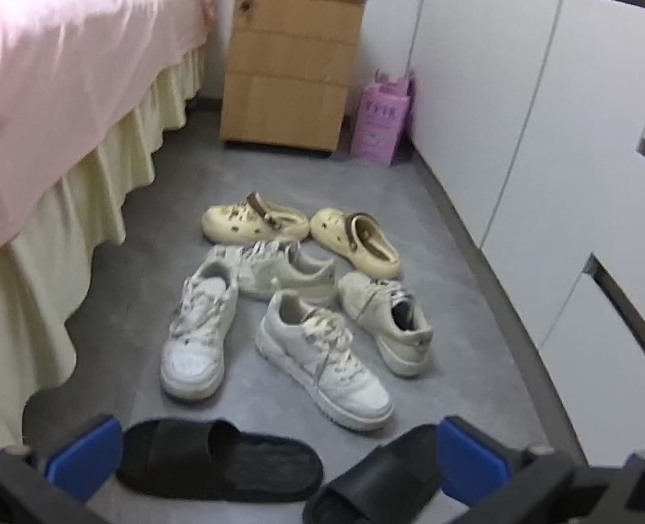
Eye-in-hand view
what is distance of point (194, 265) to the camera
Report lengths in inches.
~40.4 inches
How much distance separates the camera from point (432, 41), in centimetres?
~158.8 centimetres
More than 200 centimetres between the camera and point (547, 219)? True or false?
false
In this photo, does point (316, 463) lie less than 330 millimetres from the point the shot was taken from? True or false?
false
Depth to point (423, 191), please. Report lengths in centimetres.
~157.7 centimetres
